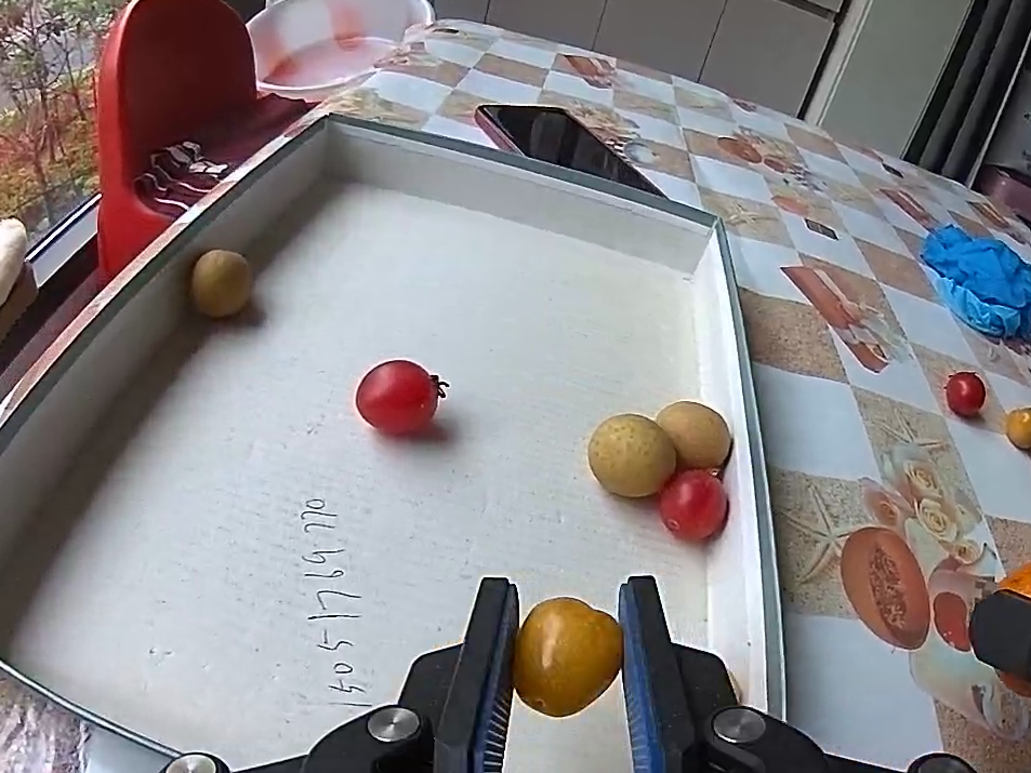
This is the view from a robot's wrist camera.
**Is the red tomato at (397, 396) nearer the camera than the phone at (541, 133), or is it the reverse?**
the red tomato

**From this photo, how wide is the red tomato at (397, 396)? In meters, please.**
0.024 m

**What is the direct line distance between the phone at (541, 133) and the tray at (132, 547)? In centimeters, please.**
35.9 cm

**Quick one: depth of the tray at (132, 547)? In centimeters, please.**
15.1 cm

